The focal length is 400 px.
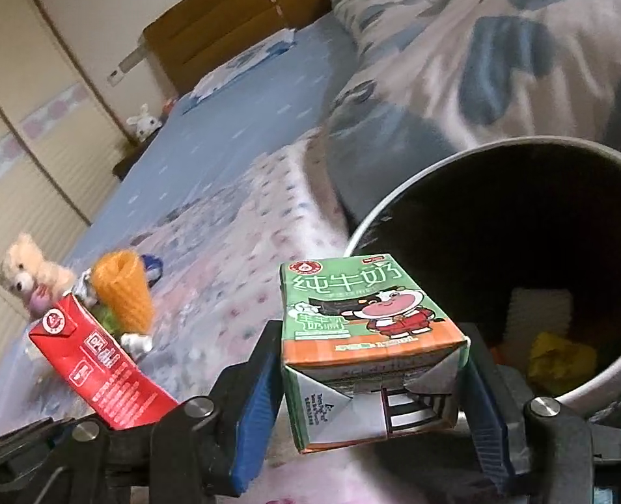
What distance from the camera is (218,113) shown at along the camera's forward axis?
1469mm

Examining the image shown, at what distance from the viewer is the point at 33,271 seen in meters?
0.704

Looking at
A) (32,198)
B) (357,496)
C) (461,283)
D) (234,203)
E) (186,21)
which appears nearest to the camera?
(357,496)

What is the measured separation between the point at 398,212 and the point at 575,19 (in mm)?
266

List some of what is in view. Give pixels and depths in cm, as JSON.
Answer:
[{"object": "green milk carton", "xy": [366, 347], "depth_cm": 9.8}, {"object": "folded quilt", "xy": [542, 41], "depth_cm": 29.3}, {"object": "teddy bear", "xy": [28, 276], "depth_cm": 69.3}]

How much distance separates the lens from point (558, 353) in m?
0.236

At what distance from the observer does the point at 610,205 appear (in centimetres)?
20.2

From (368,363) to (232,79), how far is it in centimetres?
198.2

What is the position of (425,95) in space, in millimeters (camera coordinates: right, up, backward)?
(113, 157, -369)

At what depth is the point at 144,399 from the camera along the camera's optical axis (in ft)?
0.545

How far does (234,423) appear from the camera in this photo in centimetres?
7.6

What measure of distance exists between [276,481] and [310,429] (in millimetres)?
119

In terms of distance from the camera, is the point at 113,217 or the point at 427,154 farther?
the point at 113,217

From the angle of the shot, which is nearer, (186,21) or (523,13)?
(523,13)

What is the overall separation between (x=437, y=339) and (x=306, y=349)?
0.033m

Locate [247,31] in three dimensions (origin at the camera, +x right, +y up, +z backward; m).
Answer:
(-0.409, 1.281, -2.093)

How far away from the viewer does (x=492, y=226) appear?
0.943ft

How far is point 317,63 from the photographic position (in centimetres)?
121.0
